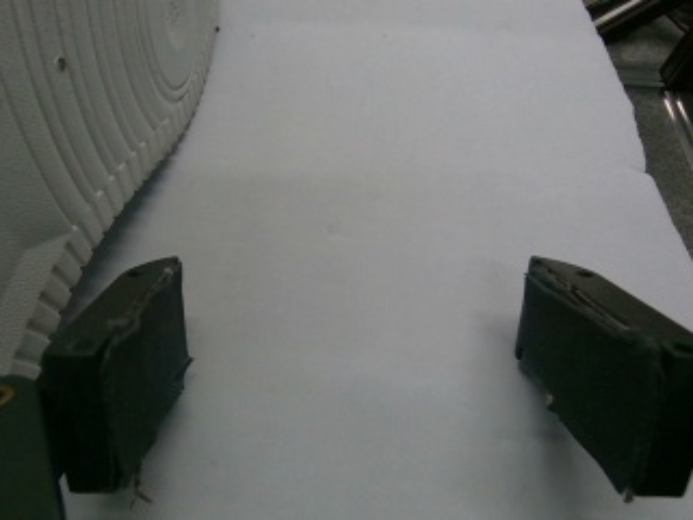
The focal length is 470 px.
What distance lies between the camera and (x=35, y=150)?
0.251ft

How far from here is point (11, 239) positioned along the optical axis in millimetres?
74

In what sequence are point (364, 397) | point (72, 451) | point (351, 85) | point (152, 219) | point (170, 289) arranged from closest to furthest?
point (72, 451) → point (170, 289) → point (364, 397) → point (152, 219) → point (351, 85)

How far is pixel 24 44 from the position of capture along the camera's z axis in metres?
0.071

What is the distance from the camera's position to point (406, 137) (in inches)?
5.70

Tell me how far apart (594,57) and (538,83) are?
2.7 cm

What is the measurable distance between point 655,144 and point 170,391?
126.0 centimetres

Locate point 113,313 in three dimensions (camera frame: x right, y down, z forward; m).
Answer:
(-0.034, 0.008, 0.067)

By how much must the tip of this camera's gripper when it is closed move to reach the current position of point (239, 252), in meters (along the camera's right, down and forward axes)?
(-0.028, -0.008, 0.007)

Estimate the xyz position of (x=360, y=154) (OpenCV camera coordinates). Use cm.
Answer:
(0.4, -3.1, 14.0)

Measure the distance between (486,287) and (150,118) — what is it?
9.4 centimetres

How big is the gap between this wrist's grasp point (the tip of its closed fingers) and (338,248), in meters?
0.013

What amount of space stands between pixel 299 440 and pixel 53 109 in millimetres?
78

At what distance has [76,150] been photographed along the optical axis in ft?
0.289

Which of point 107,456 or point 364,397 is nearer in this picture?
point 107,456

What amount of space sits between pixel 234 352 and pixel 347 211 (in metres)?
0.049

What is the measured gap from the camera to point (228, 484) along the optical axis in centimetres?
9.1

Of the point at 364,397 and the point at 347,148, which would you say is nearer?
the point at 364,397

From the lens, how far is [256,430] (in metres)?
0.096

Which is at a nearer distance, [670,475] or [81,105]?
[670,475]

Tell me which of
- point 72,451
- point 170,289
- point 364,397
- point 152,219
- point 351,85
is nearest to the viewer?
point 72,451

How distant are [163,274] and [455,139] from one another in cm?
10.0

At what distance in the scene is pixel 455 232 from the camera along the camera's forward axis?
126 millimetres

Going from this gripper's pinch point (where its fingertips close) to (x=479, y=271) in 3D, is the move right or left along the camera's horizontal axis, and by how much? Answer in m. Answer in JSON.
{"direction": "right", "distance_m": 0.033}

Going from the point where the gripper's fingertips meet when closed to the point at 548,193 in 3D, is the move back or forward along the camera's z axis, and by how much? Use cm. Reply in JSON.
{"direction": "forward", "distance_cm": 2.2}

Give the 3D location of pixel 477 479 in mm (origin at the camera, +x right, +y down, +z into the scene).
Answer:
(26, 43, 94)

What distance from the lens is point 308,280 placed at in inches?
4.58
